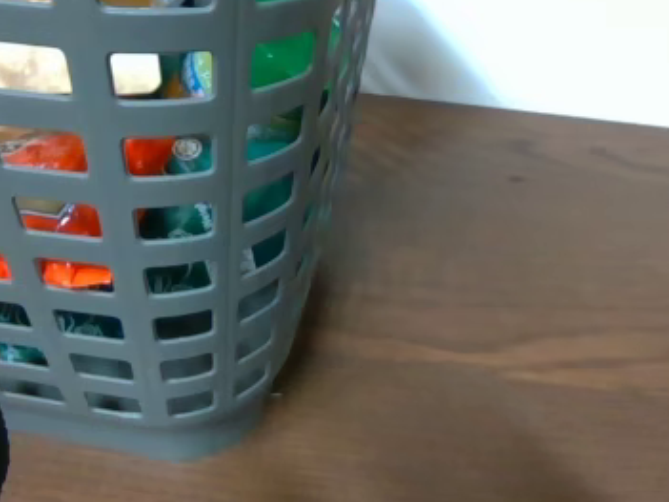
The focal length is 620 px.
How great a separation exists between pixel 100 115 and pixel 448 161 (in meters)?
0.399

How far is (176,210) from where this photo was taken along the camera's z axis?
186 millimetres

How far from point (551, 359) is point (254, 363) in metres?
0.179

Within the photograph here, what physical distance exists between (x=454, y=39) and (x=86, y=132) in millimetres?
488

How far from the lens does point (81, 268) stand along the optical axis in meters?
0.194

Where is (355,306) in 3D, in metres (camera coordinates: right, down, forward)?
(0.013, 0.032, 0.369)

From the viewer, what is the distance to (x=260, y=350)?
24.9 centimetres

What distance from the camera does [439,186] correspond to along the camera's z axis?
0.483m

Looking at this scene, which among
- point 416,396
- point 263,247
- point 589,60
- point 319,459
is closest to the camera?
point 263,247

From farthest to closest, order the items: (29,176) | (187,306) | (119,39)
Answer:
(187,306)
(29,176)
(119,39)

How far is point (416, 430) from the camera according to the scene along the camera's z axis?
30.2cm

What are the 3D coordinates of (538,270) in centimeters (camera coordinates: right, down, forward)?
(13.5, 1.2, 40.4)

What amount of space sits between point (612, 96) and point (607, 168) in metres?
0.110

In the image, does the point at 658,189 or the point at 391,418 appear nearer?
the point at 391,418

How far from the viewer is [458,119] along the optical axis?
582 mm

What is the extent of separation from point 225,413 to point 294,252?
0.077m

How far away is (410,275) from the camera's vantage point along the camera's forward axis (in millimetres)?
394

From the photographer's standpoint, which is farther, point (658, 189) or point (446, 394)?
point (658, 189)

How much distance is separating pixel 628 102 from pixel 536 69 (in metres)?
0.097

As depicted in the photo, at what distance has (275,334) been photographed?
0.842 feet

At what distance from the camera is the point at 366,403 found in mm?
313

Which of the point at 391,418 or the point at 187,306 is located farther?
the point at 391,418

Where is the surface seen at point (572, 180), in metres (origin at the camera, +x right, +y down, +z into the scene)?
(0.197, -0.058, 0.502)
